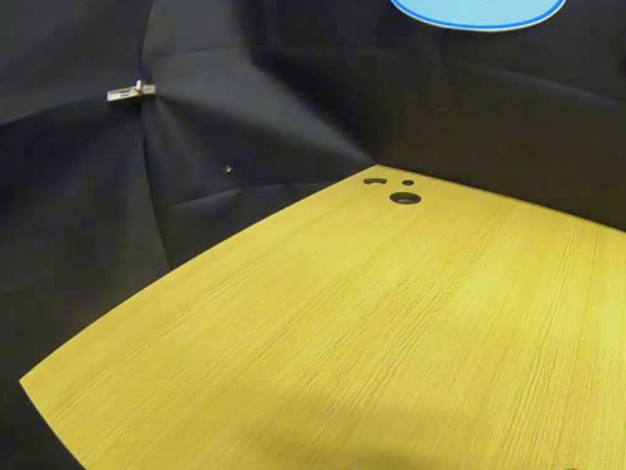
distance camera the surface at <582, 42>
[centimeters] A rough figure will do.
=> 43 centimeters
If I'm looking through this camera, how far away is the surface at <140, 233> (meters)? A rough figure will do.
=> 0.80 meters
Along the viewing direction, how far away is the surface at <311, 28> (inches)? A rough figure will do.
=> 27 inches
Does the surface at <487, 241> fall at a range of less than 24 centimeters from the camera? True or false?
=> false
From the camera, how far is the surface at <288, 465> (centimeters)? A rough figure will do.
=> 25 centimeters
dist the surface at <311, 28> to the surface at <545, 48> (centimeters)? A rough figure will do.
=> 41 centimeters
